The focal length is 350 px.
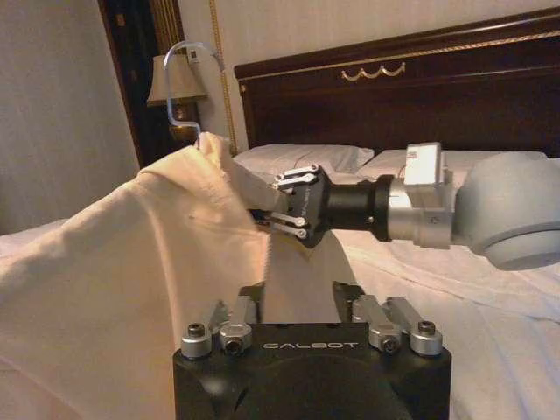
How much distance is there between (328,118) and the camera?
6.685 feet

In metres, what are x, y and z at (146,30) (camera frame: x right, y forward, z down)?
(-1.279, 3.236, -1.747)

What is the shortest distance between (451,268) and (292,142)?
165.2 cm

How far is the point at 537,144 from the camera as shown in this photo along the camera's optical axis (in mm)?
1452

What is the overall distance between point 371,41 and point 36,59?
2883mm

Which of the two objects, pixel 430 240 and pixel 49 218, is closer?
pixel 430 240

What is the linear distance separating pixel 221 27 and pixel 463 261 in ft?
7.50

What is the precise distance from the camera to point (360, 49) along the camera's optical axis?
1773 mm

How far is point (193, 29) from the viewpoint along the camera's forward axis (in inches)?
100.50

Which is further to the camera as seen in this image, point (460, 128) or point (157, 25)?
point (157, 25)

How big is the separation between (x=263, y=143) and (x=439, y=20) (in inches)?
50.10

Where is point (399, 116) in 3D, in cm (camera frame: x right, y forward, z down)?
(60.9, 177.6, -50.6)

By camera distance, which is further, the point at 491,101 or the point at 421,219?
the point at 491,101

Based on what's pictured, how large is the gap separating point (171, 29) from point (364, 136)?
1.83 metres

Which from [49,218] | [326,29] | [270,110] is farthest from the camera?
[49,218]

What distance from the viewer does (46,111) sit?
3061 millimetres

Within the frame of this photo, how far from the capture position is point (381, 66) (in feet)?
5.70

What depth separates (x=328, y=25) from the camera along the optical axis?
189.9cm

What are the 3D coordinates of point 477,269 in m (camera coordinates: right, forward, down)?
(0.421, 0.736, 0.119)

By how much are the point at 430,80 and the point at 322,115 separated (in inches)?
25.07

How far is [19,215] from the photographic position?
9.904 ft

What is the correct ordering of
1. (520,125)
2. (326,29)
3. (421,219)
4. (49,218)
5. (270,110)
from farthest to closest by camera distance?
(49,218) → (270,110) → (326,29) → (520,125) → (421,219)

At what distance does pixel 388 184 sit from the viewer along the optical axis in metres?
0.33
